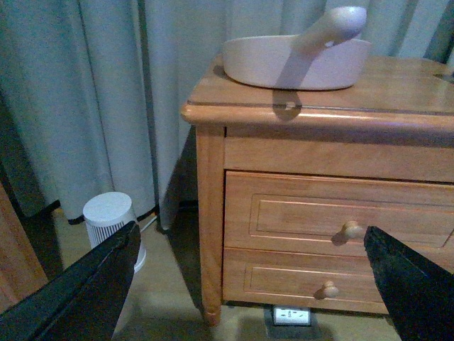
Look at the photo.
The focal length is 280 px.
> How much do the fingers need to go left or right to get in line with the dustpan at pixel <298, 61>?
Estimate: 78 mm to the right.
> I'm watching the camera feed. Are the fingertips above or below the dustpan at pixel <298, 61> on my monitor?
The fingertips appear below the dustpan at pixel <298, 61> in the 2D image.
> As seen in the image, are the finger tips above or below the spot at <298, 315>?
In the image, the finger tips are above the spot at <298, 315>.
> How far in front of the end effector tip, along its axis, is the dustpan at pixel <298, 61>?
287 mm in the pointing direction.
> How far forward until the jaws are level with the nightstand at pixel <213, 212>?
244 mm forward.
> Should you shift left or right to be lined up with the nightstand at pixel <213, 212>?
Should be left.
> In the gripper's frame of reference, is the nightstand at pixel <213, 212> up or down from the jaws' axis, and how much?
Move 179 mm down.
